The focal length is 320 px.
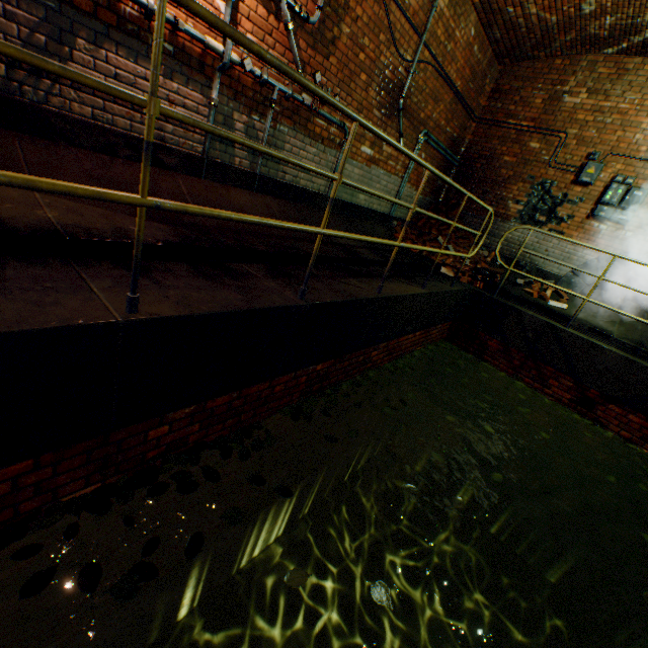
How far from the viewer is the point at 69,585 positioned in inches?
88.7

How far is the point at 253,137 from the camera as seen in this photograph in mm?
4027

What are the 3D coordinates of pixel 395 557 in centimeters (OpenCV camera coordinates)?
(137, 449, 623)

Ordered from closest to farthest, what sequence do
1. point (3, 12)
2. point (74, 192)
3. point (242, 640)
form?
point (74, 192), point (3, 12), point (242, 640)

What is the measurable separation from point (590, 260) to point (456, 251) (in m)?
2.61

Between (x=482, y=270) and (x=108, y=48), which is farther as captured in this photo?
(x=482, y=270)

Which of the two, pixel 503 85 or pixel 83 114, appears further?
pixel 503 85

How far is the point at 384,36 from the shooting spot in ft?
15.5

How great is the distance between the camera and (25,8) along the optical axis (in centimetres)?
232

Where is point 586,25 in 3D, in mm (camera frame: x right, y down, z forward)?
(4679, -5310, 5770)

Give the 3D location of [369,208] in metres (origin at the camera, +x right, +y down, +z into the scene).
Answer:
(0.91, -2.33, 6.51)

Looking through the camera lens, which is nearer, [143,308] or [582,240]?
[143,308]

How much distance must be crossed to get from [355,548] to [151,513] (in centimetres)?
470

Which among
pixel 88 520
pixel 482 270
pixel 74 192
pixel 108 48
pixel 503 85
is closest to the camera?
pixel 74 192

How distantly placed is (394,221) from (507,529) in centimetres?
672

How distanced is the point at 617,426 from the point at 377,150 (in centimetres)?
608

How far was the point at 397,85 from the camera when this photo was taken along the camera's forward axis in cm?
541

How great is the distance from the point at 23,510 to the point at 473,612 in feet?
23.3

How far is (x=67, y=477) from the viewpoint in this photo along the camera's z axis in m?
1.82

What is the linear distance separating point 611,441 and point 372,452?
4169 mm

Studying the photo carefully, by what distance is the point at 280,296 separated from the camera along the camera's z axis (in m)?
2.51

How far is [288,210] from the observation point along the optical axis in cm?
455

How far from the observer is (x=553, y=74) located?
22.6 ft
